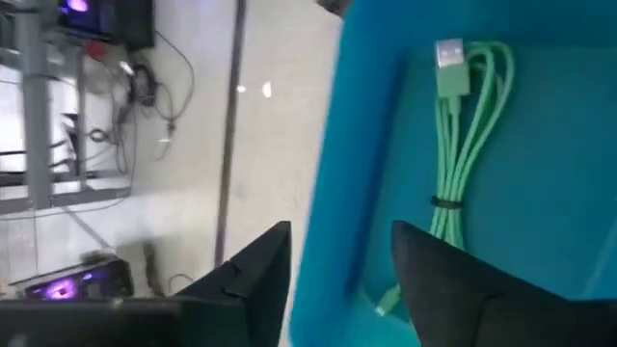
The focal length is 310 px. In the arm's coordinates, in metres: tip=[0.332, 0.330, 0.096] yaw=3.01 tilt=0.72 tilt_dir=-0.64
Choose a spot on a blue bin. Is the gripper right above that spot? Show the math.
Blue bin: pixel (541, 202)
Spot straight below the gripper: (421, 207)
Offset right in the image ≈ 0.055 m
Offset up in the image ≈ 0.005 m
Image right, in the arm's axes = (cos(yaw), sin(yaw)) = (cos(3.01), sin(3.01)) = (-0.991, 0.131)
Image up, in the arm's axes = (-sin(yaw), cos(yaw)) = (-0.131, -0.991)
Move = offset right × image right + offset up × image up = 0.055 × (-0.991, 0.131) + 0.005 × (-0.131, -0.991) = (-0.055, 0.002) m
Target = tip + move = (0.332, 0.330) + (-0.055, 0.002) = (0.277, 0.332) m
Distance to move = √((-0.055)² + 0.002²) = 0.055 m
Lined up (within 0.02 m)? 0.055 ≥ 0.02, so no
